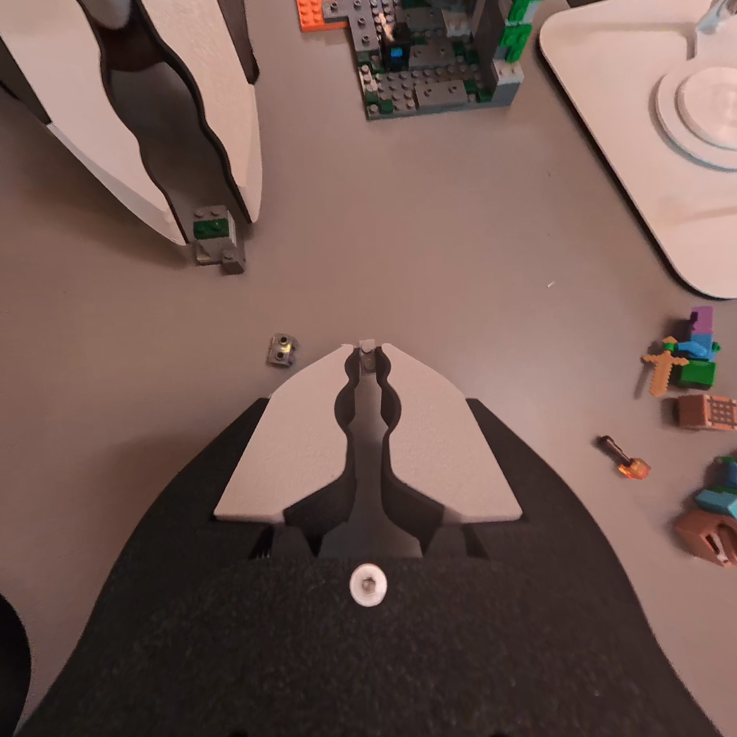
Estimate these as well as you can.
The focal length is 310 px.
**Distance between the orange plate at pixel 319,16 and the torch at pixel 624,458 please**
About 0.332 m.

**Depth check: is the orange plate at pixel 319,16 in front of the spot at 324,374 from the camera's point of view? Return a boolean.**
False

**How much more remote from the camera is the torch at pixel 624,458 than the spot at 117,176?**
About 0.027 m.

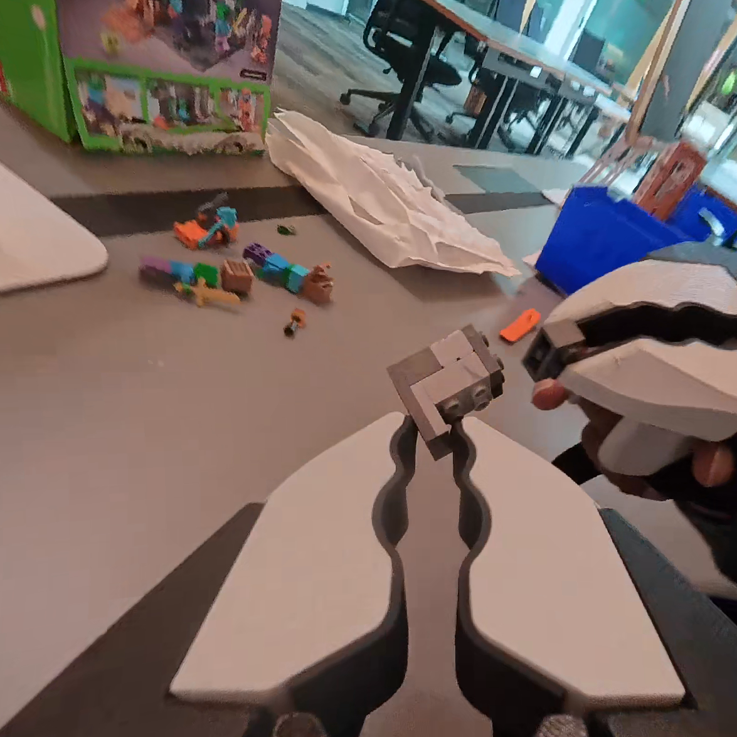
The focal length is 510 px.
**Distance between the spot at 308,323 and the spot at 51,254 please**
About 0.145 m.

**Depth check: is the spot at 477,264 in front of the small dark brick at pixel 539,358 from the camera's point of view? Return a boolean.**
False

**How much more remote from the camera is the spot at 51,254 than the spot at 68,556?**
About 0.132 m.

